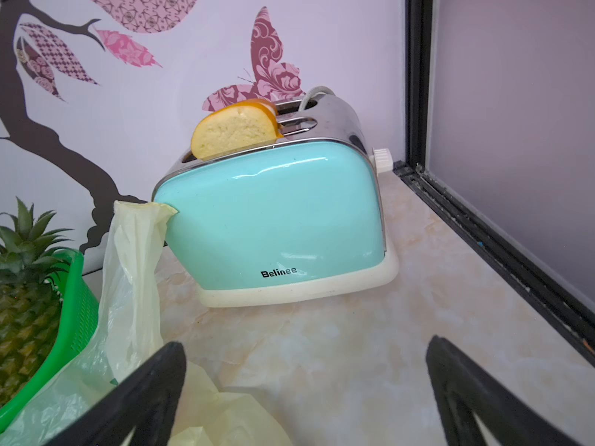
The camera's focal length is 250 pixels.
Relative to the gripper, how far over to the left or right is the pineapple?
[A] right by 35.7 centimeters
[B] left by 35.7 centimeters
B
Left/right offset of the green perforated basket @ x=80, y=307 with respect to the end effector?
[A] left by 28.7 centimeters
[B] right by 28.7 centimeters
A
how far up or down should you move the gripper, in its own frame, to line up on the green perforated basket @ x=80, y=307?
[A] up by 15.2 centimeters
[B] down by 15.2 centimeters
B
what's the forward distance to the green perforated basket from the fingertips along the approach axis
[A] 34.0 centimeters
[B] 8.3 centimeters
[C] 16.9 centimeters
C
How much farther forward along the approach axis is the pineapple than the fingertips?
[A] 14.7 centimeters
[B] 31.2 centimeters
A
